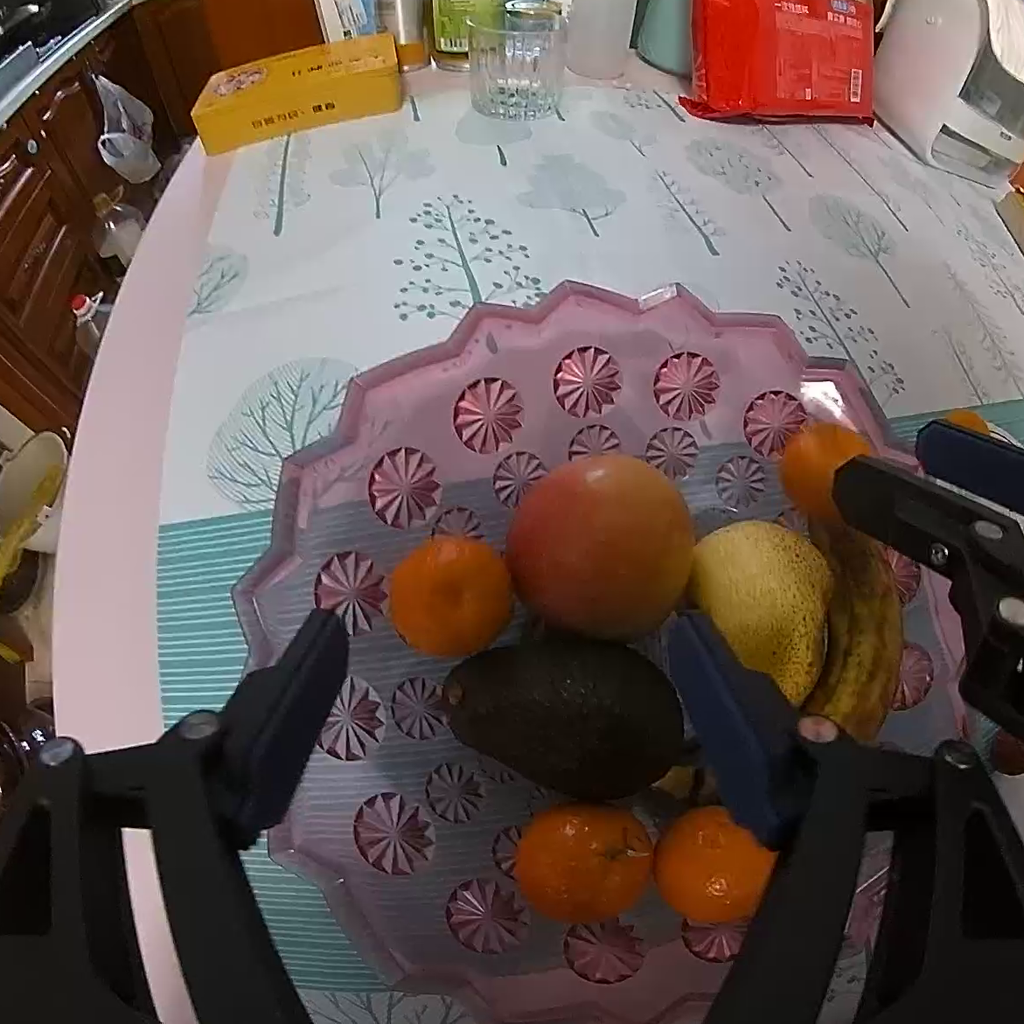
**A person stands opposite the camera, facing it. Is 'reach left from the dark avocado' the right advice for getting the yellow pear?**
yes

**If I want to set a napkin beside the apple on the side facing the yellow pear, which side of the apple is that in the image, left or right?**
right

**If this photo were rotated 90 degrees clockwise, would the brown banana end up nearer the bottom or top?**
bottom

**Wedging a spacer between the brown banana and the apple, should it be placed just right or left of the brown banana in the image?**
left

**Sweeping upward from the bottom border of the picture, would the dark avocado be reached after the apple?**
no

